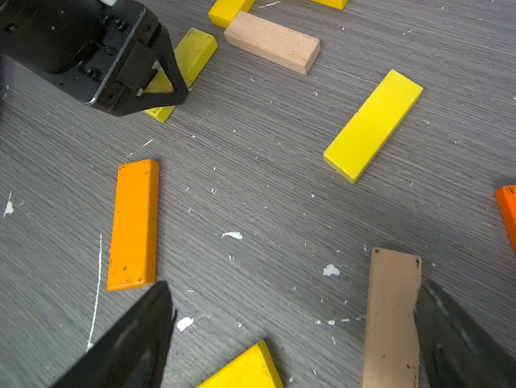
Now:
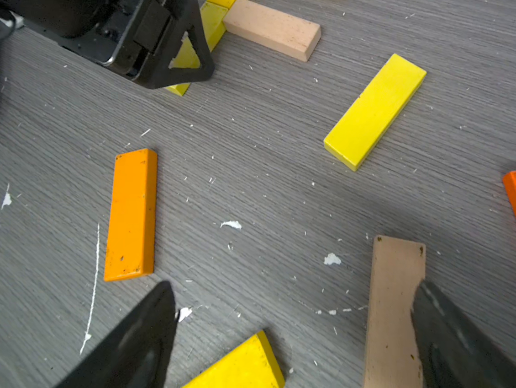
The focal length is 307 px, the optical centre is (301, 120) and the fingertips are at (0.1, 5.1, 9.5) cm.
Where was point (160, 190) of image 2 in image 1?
[162, 201]
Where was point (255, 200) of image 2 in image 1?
[256, 211]
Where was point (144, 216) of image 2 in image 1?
[146, 226]
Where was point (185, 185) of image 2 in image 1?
[187, 196]
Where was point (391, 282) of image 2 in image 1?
[388, 294]
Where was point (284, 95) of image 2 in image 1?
[284, 108]
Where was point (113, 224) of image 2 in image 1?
[116, 234]
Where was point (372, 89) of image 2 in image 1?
[370, 104]
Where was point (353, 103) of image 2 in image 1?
[352, 117]
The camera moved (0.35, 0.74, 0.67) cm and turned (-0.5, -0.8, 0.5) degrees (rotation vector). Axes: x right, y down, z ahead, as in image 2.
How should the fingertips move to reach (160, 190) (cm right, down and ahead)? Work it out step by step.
Same point in image 1: (162, 201)
Lens distortion: small
With the camera's turn undone = (162, 201) rotated by (0.5, 0.8, -0.5) degrees = (168, 199)
Parallax in y = 199 - 190 = 9 px, too small to triangulate
Estimated depth ≈ 24.7 cm
Right of the camera ≈ -11.3 cm
Down from the camera ≈ 5.3 cm
Offset = (right, down, depth) - fingertips = (-11.3, 5.3, 24.7) - (0.1, 5.1, 9.5) = (-11.4, 0.2, 15.2) cm
Is that point where the fingertips would close? no
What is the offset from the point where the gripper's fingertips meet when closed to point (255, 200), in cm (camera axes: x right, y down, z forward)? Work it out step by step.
Same point in image 1: (256, 211)
Lens distortion: small
With the camera's turn undone = (256, 211) rotated by (0.5, 0.8, -0.5) degrees = (261, 208)
Parallax in y = 208 - 200 = 8 px, too small to triangulate
Estimated depth ≈ 22.9 cm
Right of the camera ≈ -3.4 cm
Down from the camera ≈ 5.6 cm
Offset = (right, down, depth) - fingertips = (-3.4, 5.6, 22.9) - (0.1, 5.1, 9.5) = (-3.5, 0.5, 13.4) cm
Is that point where the fingertips would close? no
